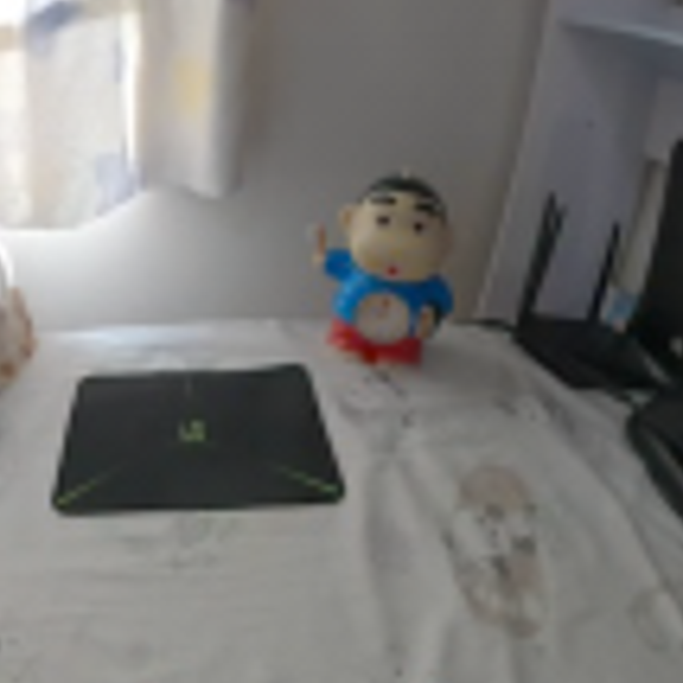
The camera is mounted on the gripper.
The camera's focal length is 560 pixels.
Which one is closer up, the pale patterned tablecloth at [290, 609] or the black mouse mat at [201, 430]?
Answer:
The pale patterned tablecloth
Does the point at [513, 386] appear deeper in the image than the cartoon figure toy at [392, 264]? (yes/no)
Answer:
Yes
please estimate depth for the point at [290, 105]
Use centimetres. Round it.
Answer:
84 centimetres
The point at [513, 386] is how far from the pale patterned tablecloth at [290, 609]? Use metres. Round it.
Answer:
0.44 metres
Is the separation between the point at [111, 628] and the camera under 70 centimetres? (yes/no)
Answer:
Yes
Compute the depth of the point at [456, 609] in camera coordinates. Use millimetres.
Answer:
380 millimetres
